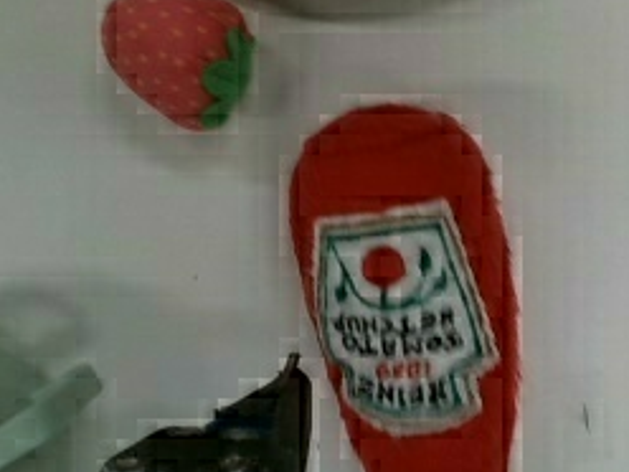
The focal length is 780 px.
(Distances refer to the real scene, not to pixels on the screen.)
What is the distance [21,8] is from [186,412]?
157mm

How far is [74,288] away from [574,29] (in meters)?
0.198

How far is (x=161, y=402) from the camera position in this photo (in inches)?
10.97

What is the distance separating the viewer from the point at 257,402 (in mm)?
131

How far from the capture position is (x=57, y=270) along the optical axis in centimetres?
28.4

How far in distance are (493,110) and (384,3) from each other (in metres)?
0.054

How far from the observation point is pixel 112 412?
28.0 centimetres

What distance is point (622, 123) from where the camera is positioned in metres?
0.269

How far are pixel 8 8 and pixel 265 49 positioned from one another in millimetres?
94

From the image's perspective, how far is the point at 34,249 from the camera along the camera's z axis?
28.4 cm

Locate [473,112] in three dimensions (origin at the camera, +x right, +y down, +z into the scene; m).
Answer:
(0.056, -0.043, 0.274)

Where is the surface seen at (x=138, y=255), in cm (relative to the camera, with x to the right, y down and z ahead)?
(-6.3, 0.7, 28.2)

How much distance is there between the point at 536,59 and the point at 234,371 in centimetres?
15.3

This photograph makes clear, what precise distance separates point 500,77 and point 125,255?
0.147 m

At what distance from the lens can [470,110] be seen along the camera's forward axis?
0.899ft

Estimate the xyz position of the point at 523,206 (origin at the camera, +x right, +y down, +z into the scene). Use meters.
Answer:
(0.073, -0.010, 0.271)

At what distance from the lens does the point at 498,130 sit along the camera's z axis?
0.896ft

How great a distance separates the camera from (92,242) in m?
0.283
